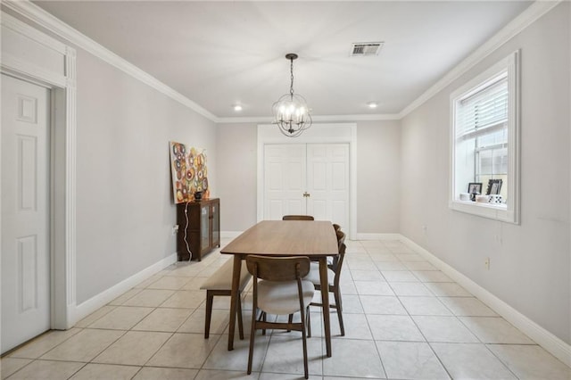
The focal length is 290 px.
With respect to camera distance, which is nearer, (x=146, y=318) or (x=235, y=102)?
(x=146, y=318)

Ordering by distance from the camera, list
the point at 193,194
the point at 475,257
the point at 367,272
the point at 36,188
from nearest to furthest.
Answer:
the point at 36,188, the point at 475,257, the point at 367,272, the point at 193,194

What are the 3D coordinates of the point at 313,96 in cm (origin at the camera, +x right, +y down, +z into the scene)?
(43, -144, 445)

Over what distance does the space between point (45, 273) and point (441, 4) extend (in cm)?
372

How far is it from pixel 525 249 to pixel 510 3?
6.17ft

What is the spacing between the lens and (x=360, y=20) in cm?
233

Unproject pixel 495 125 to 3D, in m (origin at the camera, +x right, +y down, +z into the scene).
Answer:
(2.11, -0.65, 2.89)

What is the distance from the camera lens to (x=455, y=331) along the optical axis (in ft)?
7.68

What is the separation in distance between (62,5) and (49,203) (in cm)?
153

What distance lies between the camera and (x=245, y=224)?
19.6 feet

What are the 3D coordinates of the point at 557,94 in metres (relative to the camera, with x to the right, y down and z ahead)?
(1.89, -0.67, 2.01)

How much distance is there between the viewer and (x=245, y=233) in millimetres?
2705

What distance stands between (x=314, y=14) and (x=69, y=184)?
2438 mm

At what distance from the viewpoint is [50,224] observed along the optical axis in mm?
2371

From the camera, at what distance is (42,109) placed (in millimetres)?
2322

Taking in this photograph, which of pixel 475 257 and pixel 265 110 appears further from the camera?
pixel 265 110

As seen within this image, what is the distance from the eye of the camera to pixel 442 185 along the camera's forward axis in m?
3.82

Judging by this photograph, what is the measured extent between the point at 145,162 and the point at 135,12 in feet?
5.83

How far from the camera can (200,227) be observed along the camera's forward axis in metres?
4.34

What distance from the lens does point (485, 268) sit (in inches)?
112

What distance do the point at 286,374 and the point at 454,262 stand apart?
266 centimetres

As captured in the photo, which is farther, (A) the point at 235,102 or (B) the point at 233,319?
(A) the point at 235,102

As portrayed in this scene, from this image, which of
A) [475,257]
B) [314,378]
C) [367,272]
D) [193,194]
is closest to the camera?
[314,378]
